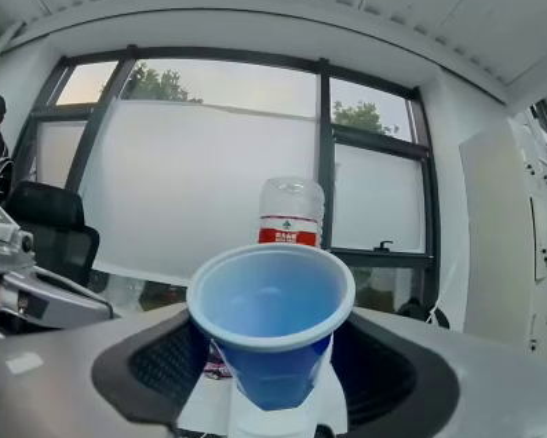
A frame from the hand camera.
Estimate how far from the lens the spot at pixel <438, 270> is.
121 centimetres
Need depth of the spot at pixel <166, 247> from the camera.
116 centimetres
For the spot at pixel <124, 215> and the cup at pixel <270, 324>, whose distance to the camera is larger?
the spot at pixel <124, 215>
What distance is the spot at pixel <102, 66> from the camera at?
128 centimetres
Between the cup at pixel <270, 324> and the spot at pixel <438, 270>, what's the distance?
162 centimetres
Estimate the true distance between the spot at pixel <440, 262> and the spot at pixel <166, 247>.
179 centimetres
